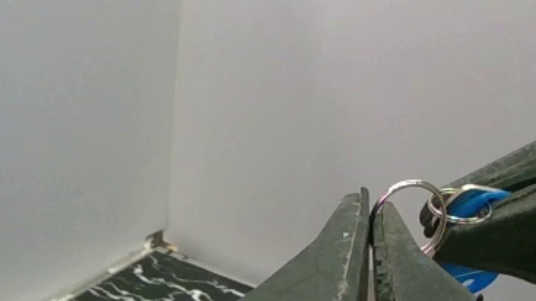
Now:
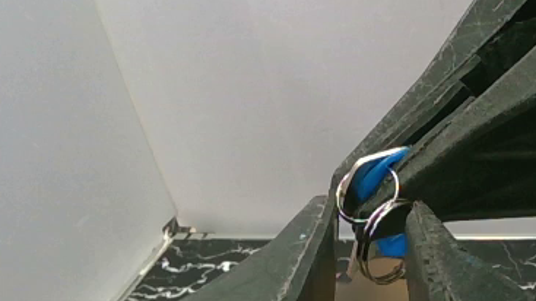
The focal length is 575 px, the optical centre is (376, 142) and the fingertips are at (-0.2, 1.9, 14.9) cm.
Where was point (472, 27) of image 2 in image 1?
out of view
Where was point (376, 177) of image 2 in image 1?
[474, 206]
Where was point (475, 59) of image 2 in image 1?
out of view
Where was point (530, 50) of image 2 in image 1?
out of view
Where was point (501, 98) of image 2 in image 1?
out of view
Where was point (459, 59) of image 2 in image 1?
out of view
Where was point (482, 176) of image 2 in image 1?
out of view
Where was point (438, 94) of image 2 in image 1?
out of view
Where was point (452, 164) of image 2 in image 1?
out of view
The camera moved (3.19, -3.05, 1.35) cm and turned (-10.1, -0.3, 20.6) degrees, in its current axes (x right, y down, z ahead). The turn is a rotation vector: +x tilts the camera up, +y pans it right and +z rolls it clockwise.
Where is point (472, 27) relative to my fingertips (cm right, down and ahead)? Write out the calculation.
In image 1: out of view, so can't triangulate
Depth by eye ≈ 15.5 cm
Right of the camera = (x − centre x) × depth / focal length = (472 − 376) × 15.5 / 575 = 2.6 cm
Down from the camera = (y − centre y) × depth / focal length = (27 − 142) × 15.5 / 575 = -3.1 cm
Offset = (right, down, depth) − fingertips = (2.6, -3.1, 15.5) − (-0.2, 1.9, 14.9) = (2.8, -5.0, 0.6) cm
Would the fingertips close on that exact spot? no
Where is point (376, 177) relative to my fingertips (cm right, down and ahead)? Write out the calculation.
In image 1: (474, 206)
Lens distortion: small
Without the rotation = (474, 206) rotated by (10.1, 0.3, -20.6) degrees = (475, 67)
Parallax in y = 67 − 177 = -110 px
Pixels from centre = 67 − 142 = -75 px
Depth = (focal length × move down − pixels from centre × move ahead) / parallax = (575 × (-3.05) − (-75) × 1.35) / (-110) = (-1753.75 − (-101.25)) / (-110) = -1652.5 / (-110) = 15.0 cm
Right of the camera = (x − centre x) × depth / focal length = (376 − 376) × 15.0 / 575 = 0.0 cm
Down from the camera = (y − centre y) × depth / focal length = (177 − 142) × 15.0 / 575 = 0.9 cm
Offset = (right, down, depth) − fingertips = (0.0, 0.9, 15.0) − (-0.2, 1.9, 14.9) = (0.2, -1.0, 0.1) cm
Would the fingertips close on that exact spot? maybe
